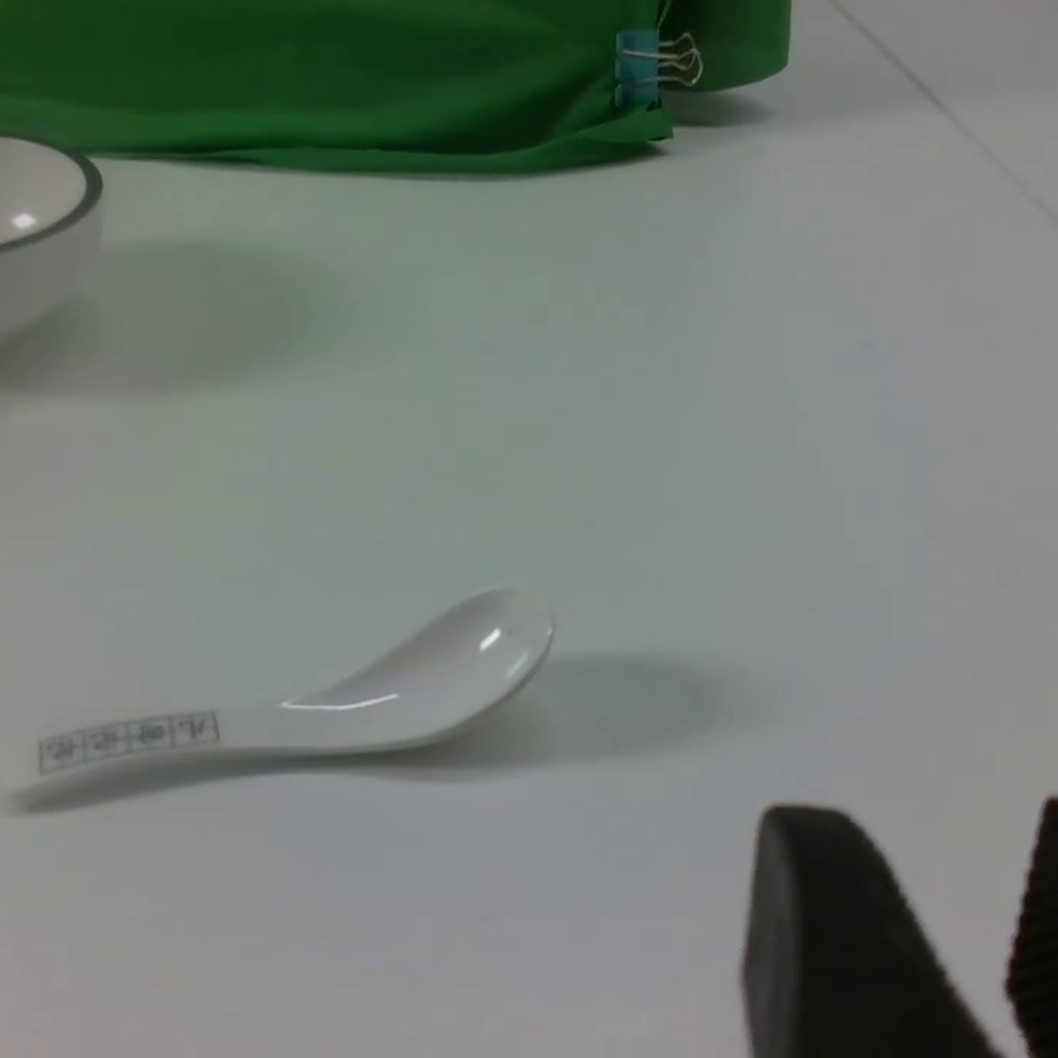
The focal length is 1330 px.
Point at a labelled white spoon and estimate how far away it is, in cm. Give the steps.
Position in the image: (468, 659)
Edges: (28, 806), (553, 636)
Apparent span = √((553 − 28)² + (806 − 636)²) = 552 px
Actual span ≈ 12.7 cm
Depth = focal length × actual span ÷ apparent span = 1330 × 12.7 ÷ 552 = 30.6 cm
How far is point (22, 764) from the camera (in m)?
0.315
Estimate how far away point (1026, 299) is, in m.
0.539
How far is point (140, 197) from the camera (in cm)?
58.4
